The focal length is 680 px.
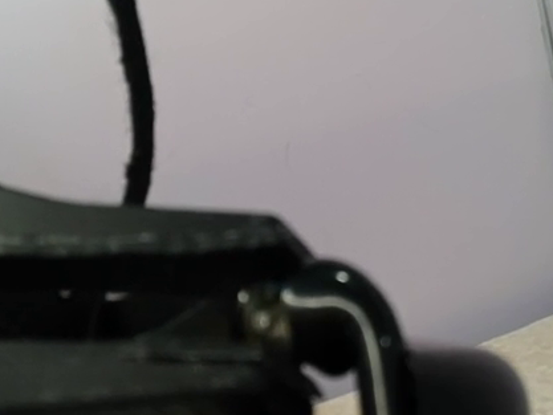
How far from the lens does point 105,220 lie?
9.2 cm

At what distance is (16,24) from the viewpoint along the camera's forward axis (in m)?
0.70

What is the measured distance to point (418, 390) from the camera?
0.07 meters

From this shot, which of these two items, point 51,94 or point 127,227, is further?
point 51,94

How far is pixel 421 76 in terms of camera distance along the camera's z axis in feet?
2.74

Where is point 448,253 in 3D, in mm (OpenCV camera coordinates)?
(227, 61, 874)

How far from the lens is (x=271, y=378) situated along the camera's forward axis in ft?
0.27

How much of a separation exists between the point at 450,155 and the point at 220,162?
0.985 feet

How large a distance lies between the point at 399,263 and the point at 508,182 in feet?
0.63

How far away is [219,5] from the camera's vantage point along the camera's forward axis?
2.491 ft

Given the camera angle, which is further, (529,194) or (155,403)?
(529,194)

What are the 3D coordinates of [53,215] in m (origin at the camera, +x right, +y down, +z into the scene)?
(-0.032, 0.001, 0.093)

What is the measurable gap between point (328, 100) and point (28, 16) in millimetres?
359

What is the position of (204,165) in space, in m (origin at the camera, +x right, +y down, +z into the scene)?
(-0.083, -0.049, 0.777)

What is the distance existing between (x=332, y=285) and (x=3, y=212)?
0.160ft

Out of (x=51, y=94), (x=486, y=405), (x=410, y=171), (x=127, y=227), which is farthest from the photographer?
(x=410, y=171)

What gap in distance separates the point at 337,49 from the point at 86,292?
0.75m

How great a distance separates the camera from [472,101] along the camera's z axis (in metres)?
0.86

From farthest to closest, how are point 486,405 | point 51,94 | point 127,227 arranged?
point 51,94
point 127,227
point 486,405

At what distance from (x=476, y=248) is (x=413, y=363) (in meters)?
0.85

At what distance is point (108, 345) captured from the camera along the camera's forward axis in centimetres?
8.3

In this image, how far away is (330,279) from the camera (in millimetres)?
86
